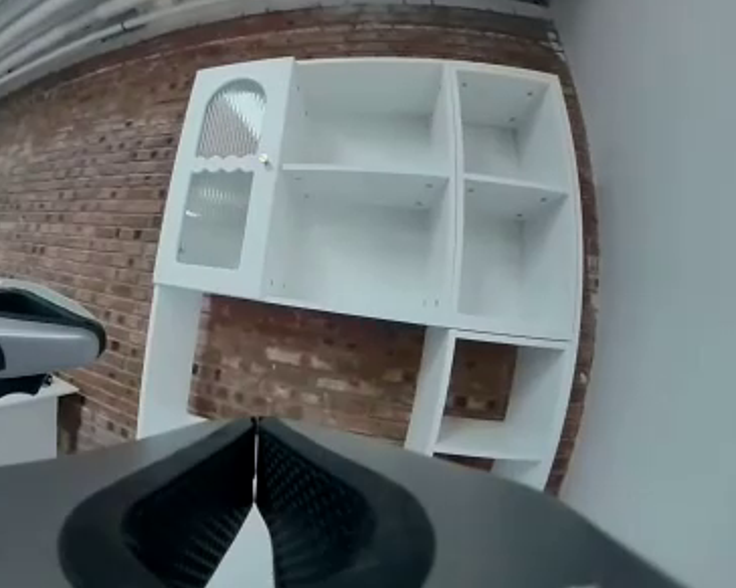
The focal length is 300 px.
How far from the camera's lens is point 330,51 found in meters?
1.140

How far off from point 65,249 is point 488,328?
1883 millimetres

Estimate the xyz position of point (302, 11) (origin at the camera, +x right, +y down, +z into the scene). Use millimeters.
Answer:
(-213, -1389, 1154)

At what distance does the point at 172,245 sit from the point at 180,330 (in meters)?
0.315

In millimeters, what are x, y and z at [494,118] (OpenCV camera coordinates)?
(459, -574, 981)

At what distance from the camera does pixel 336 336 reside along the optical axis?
109.5 centimetres

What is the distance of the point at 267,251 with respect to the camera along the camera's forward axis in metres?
0.742

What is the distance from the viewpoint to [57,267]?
106.7 cm

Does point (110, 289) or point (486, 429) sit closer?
point (486, 429)

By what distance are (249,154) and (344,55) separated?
31.27 inches

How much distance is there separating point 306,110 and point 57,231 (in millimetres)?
1494

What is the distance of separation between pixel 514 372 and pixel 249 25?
1905 mm

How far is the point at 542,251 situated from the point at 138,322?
1.531 metres

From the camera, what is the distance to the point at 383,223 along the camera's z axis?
1.018 m

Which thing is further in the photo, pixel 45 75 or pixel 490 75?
pixel 45 75

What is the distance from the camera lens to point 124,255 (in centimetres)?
108.7

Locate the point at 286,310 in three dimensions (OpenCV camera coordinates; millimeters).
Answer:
(-293, 61, 1091)

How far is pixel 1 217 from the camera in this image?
3.432 ft

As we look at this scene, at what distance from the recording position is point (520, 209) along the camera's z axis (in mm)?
920

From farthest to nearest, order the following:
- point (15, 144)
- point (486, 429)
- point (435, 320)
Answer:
point (15, 144), point (486, 429), point (435, 320)

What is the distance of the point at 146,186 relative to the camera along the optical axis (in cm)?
109.8

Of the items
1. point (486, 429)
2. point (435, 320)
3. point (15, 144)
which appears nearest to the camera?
point (435, 320)

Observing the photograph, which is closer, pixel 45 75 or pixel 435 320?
pixel 435 320
